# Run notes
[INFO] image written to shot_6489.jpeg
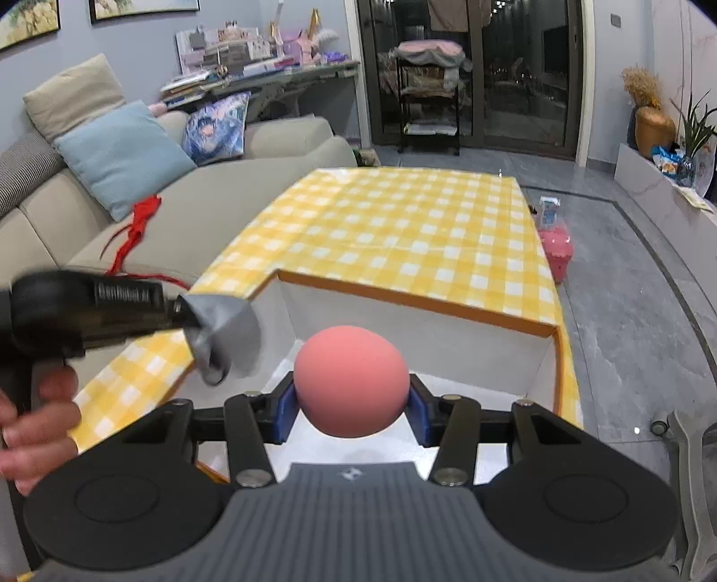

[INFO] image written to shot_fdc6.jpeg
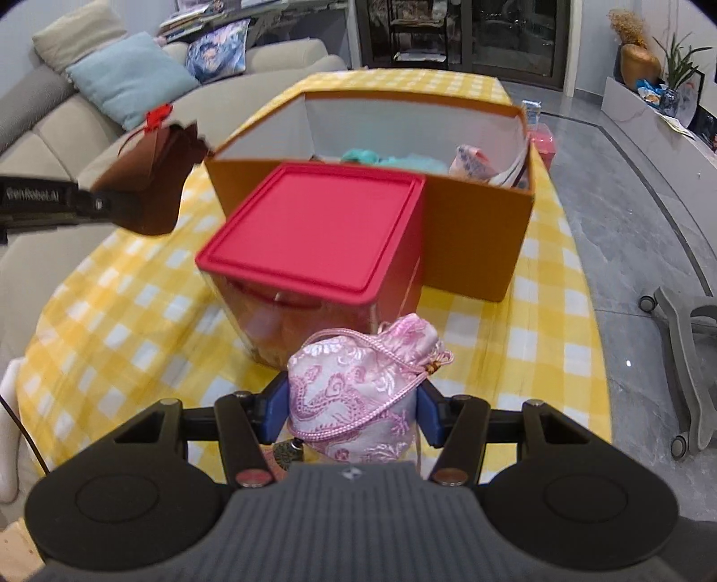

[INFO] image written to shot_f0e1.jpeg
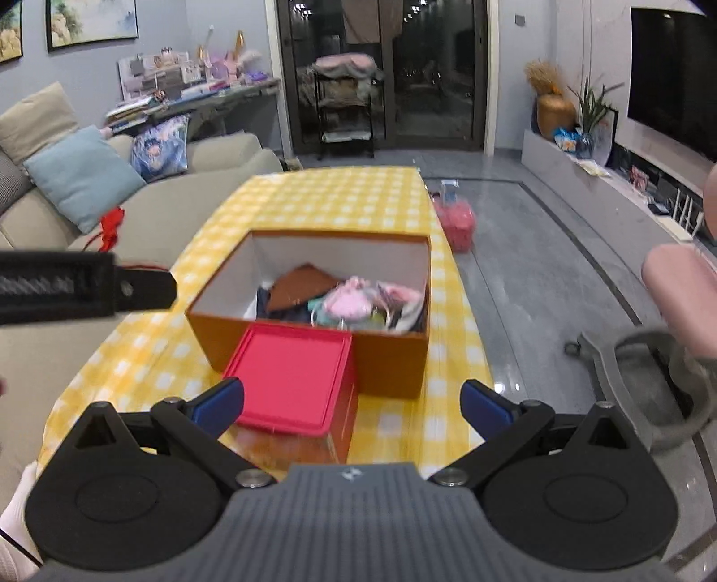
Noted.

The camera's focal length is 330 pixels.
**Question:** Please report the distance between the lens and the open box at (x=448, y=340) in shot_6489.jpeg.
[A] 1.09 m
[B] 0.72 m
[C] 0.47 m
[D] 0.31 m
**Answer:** [D] 0.31 m

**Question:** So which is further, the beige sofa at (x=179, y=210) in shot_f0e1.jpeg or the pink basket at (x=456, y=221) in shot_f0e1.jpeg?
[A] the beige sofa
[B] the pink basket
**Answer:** [B] the pink basket

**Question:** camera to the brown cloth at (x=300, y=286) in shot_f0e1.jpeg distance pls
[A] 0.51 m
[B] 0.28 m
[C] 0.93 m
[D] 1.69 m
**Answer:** [A] 0.51 m

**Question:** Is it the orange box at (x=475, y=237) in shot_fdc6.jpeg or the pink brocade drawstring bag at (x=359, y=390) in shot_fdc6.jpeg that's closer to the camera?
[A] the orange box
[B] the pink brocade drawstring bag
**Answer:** [B] the pink brocade drawstring bag

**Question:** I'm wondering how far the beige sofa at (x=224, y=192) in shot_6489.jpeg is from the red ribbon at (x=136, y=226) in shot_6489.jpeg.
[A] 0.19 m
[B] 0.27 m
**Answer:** [B] 0.27 m

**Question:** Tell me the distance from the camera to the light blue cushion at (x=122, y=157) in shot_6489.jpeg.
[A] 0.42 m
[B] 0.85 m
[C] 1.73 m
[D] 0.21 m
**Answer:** [B] 0.85 m

